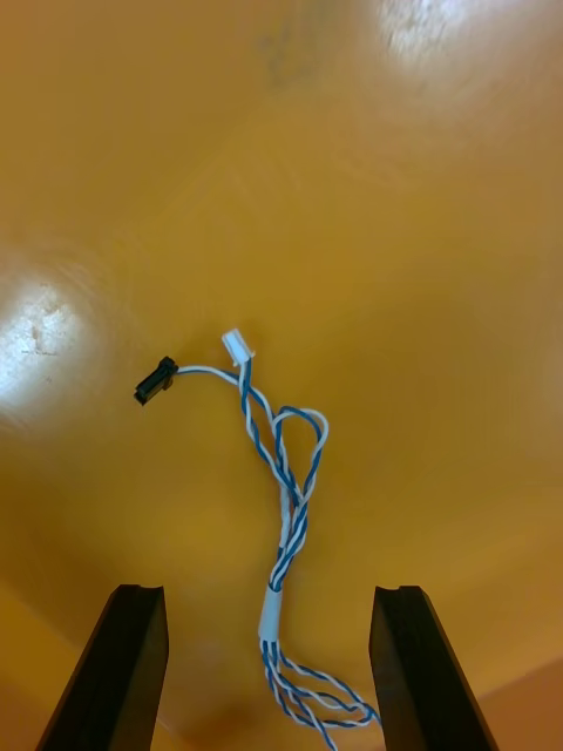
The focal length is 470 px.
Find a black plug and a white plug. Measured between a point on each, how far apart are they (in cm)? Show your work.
Black plug: pixel (155, 380), depth: about 11.3 cm
White plug: pixel (237, 345), depth: about 11.5 cm
Offset in the image plane: about 2.2 cm
Depth offset = 11.5 - 11.3 = 0.2 cm
Total distance = sqrt(offset in the image plane^2 + depth offset^2) = sqrt(2.2^2 + 0.2^2) = 2.2 cm
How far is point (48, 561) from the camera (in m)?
0.143
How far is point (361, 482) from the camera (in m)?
0.135
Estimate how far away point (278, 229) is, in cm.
11.2
